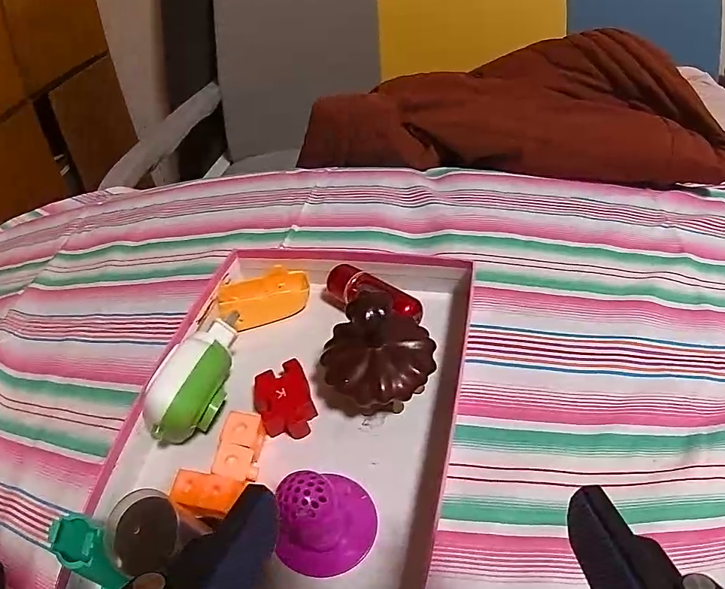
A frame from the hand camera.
Operator: How far does the spot at 540,541 lie from the point of view of this shot in inches? Write numbers in words.
Robot: seven inches
Operator: Could you estimate how far the spot at 257,94 is from the camera in inches? Write numbers in words.
Robot: thirty-eight inches
Operator: Can you tell me whether the spot at 456,83 or the spot at 467,359 is closer to the camera?
Robot: the spot at 467,359
Operator: Could you work out the distance between the spot at 467,359 and the spot at 380,416 in inches? Write numbers in words.
Robot: three inches
Operator: In terms of depth, which comes first from the camera: the spot at 380,416 or the spot at 305,586?
Robot: the spot at 305,586
Operator: How far into the scene is the spot at 338,483, counting from the camera in inches? Write numbers in words.
Robot: eight inches
Operator: Using depth, how far is the spot at 305,586 from the spot at 338,483 in inches? Write numbers in words.
Robot: two inches
